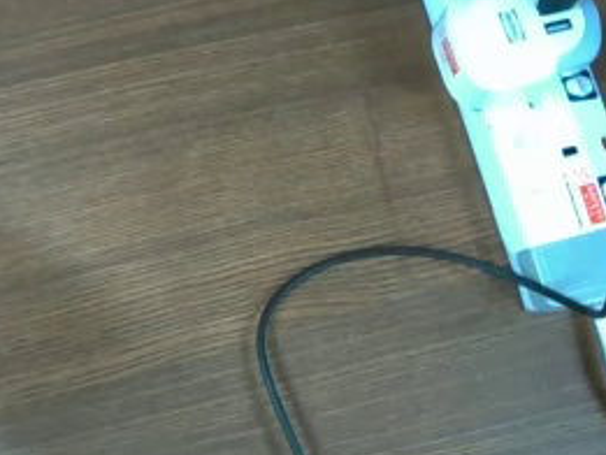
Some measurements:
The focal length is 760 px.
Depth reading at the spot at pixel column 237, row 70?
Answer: The spot at pixel column 237, row 70 is at a depth of 15.1 inches.
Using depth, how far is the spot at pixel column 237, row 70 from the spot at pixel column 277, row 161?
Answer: The distance of the spot at pixel column 237, row 70 from the spot at pixel column 277, row 161 is about 2.0 inches.
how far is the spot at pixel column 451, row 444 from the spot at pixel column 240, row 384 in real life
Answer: The distance separating the spot at pixel column 240, row 384 and the spot at pixel column 451, row 444 is roughly 4.1 inches.
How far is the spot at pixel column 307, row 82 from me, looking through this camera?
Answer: From where the picture was taken, the spot at pixel column 307, row 82 is about 15.2 inches away.
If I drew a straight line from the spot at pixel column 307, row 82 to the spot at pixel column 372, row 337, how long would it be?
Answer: Straight-line distance, the spot at pixel column 307, row 82 to the spot at pixel column 372, row 337: 5.2 inches.
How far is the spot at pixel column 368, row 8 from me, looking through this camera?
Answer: The spot at pixel column 368, row 8 has a depth from the camera of 15.7 inches.
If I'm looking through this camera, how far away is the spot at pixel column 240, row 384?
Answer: In camera coordinates, the spot at pixel column 240, row 384 has a depth of 13.8 inches.
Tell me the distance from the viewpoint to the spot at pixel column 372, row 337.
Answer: As far as I can tell, the spot at pixel column 372, row 337 is 14.4 inches from the camera.
